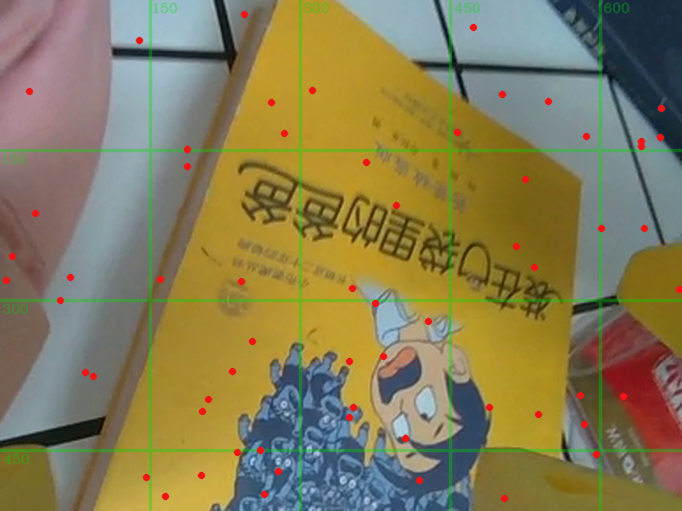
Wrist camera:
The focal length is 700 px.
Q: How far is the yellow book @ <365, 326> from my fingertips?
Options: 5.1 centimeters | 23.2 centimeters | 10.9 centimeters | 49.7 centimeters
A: 10.9 centimeters
